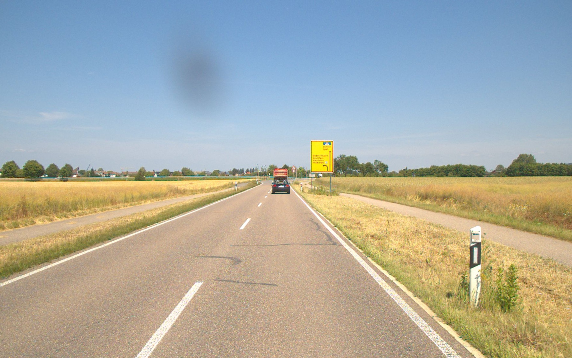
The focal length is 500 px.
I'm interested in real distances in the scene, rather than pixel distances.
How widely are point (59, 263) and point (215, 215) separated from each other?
11.7 m

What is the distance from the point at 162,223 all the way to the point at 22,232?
5026mm

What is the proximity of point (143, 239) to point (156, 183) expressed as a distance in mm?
41656

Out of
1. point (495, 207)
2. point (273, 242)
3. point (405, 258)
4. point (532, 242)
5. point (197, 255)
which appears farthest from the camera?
point (495, 207)

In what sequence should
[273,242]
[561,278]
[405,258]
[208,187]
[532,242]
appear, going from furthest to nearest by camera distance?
[208,187], [532,242], [273,242], [405,258], [561,278]

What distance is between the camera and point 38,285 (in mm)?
7365

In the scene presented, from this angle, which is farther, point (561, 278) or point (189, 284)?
point (561, 278)

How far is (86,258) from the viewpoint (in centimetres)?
978

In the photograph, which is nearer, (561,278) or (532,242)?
(561,278)

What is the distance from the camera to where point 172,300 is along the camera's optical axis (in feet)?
20.8

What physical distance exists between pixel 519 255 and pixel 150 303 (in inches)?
314

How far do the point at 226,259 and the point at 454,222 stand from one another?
13.1m

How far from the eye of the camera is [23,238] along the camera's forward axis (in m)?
15.7

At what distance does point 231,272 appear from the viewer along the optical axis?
828 cm

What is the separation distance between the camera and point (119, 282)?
745cm

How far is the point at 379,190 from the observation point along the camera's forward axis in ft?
170

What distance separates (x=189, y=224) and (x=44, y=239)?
4.44 metres

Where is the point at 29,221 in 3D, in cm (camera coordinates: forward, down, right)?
(2048, 164, -1050)

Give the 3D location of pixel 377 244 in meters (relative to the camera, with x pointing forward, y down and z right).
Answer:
(11.67, 1.45, 2.14)

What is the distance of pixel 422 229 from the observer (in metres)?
15.9

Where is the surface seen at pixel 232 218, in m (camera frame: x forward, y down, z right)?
(19.07, 1.44, -2.04)

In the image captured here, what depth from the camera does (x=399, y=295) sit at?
6.66 meters

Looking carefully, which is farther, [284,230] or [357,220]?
[357,220]
